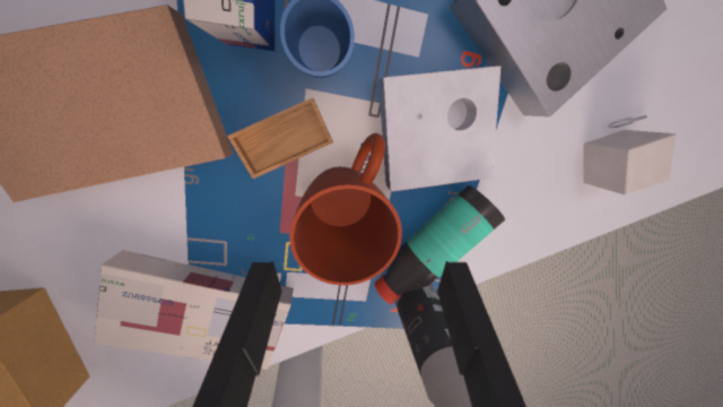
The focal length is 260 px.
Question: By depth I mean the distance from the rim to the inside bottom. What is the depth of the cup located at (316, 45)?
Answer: 4.7 cm

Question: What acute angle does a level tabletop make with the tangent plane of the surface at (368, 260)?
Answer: 88 degrees

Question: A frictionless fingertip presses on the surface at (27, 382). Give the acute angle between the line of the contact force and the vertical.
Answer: 90 degrees

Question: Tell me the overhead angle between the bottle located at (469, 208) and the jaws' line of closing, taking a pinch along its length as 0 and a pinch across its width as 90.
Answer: 45 degrees

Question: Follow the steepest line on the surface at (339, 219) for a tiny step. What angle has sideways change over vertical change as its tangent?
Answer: 89 degrees

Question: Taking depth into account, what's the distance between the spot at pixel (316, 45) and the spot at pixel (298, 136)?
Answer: 7.7 cm

